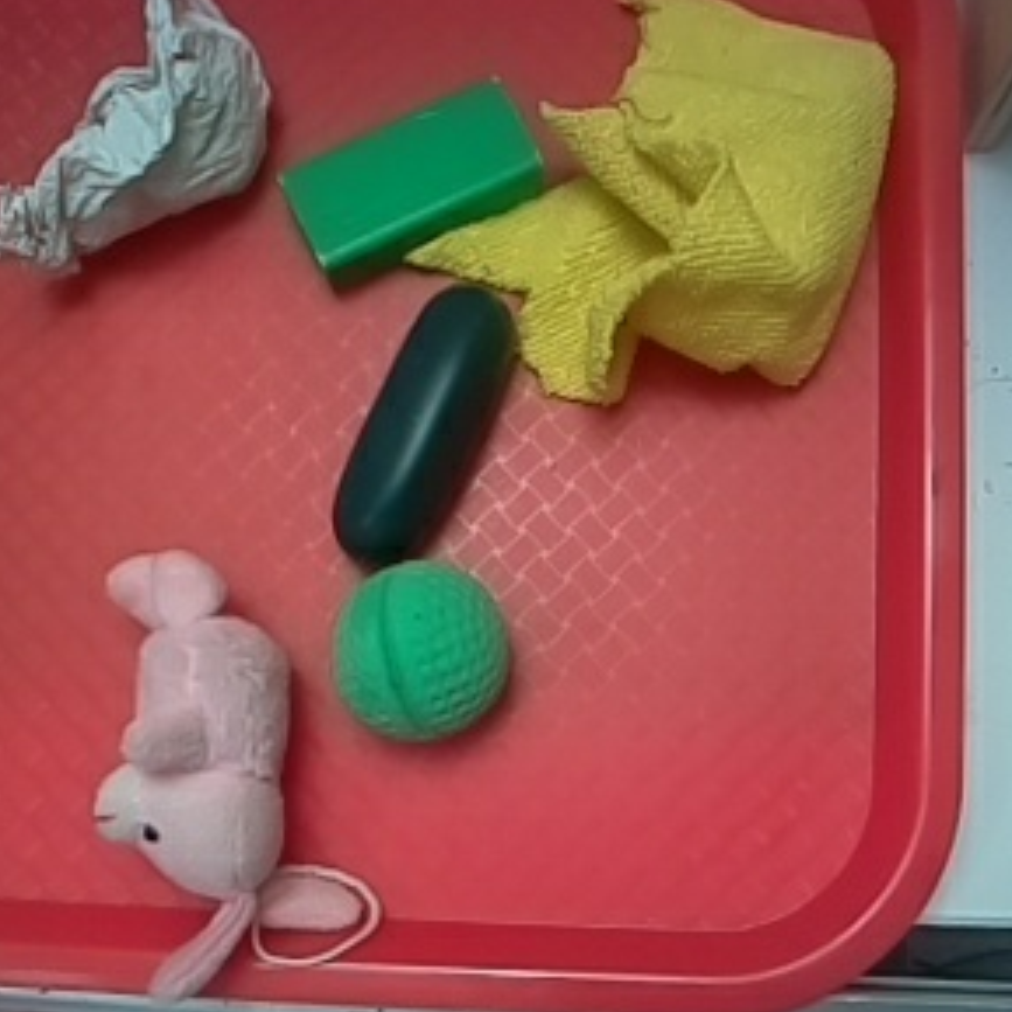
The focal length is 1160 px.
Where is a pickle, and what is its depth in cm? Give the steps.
Pixel: (425, 418)
Opposite edges: (359, 565), (494, 296)
Apparent span = √((494 - 359)² + (565 - 296)²) = 301 px
Actual span ≈ 7.4 cm
Depth = focal length × actual span / apparent span = 1160 × 7.4 / 301 = 28.5 cm
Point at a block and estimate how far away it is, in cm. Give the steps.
Pixel: (411, 173)
Opposite edges: (393, 122), (446, 232)
Apparent span = √((446 - 393)² + (232 - 122)²) = 122 px
Actual span ≈ 3.2 cm
Depth = focal length × actual span / apparent span = 1160 × 3.2 / 122 = 30.4 cm
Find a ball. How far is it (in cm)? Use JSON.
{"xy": [421, 649], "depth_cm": 25.9}
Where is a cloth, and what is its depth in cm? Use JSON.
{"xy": [698, 222], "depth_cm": 24.4}
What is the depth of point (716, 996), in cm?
27.6
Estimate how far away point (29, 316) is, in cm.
30.3
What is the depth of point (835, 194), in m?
0.271
